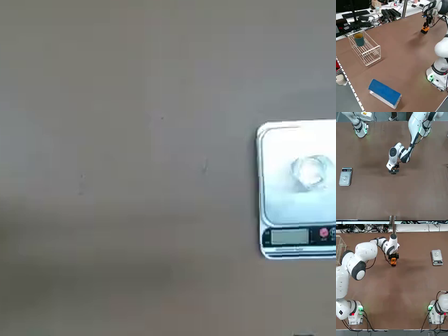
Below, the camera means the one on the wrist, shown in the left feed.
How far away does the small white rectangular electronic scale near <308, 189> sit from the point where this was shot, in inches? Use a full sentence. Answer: From where the picture was taken, the small white rectangular electronic scale near <308, 189> is about 22.6 in away.
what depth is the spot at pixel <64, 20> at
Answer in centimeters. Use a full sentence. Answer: Seen from the camera, the spot at pixel <64, 20> lies at a depth of 64.8 cm.
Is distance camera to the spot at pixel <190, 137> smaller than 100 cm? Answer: yep
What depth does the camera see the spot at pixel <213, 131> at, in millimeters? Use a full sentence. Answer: Measured from the camera, the spot at pixel <213, 131> is 621 mm away.
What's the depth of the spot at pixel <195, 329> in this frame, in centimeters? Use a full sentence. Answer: Measured from the camera, the spot at pixel <195, 329> is 63.4 cm away.
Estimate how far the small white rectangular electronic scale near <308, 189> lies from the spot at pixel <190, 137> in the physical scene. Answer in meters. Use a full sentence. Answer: The distance from the spot at pixel <190, 137> to the small white rectangular electronic scale near <308, 189> is 0.191 m.
